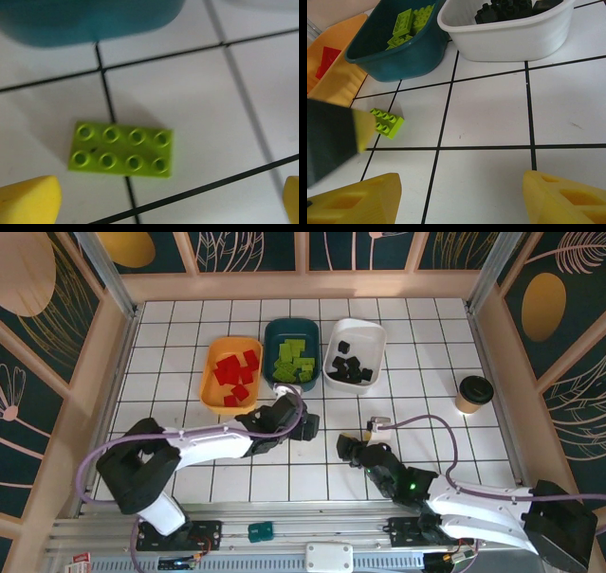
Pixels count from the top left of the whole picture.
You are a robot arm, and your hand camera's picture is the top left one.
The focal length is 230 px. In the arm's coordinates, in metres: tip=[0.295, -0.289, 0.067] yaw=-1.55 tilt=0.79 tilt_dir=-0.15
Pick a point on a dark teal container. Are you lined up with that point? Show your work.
Dark teal container: pixel (89, 18)
Going straight down, the gripper lands at: (156, 183)
Gap right in the picture ≈ -0.045 m
Gap up in the picture ≈ 0.091 m
Picture right, in the arm's axes = (cos(yaw), sin(yaw)) = (cos(-1.55), sin(-1.55)) = (0.021, -1.000)
Picture up, in the arm's axes = (-sin(yaw), cos(yaw)) = (1.000, 0.021)
Move = gap right · picture right + gap up · picture up = -0.045 · (0.021, -1.000) + 0.091 · (1.000, 0.021) = (0.090, 0.047) m
Goal = tip + move = (0.295, -0.289) + (0.090, 0.047) = (0.385, -0.242) m
Length of the move = √(0.090² + 0.047²) = 0.102 m
Lined up (within 0.02 m)? 0.102 ≥ 0.02, so no
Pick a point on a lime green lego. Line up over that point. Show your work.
Lime green lego: pixel (122, 150)
Going straight down, the gripper lands at: (156, 183)
Gap right in the picture ≈ -0.023 m
Gap up in the picture ≈ 0.020 m
Picture right, in the arm's axes = (cos(yaw), sin(yaw)) = (cos(-1.55), sin(-1.55)) = (0.021, -1.000)
Picture up, in the arm's axes = (-sin(yaw), cos(yaw)) = (1.000, 0.021)
Move = gap right · picture right + gap up · picture up = -0.023 · (0.021, -1.000) + 0.020 · (1.000, 0.021) = (0.020, 0.023) m
Goal = tip + move = (0.295, -0.289) + (0.020, 0.023) = (0.315, -0.266) m
Length of the move = √(0.020² + 0.023²) = 0.030 m
Lined up before the move (within 0.02 m)? 0.030 ≥ 0.02, so no
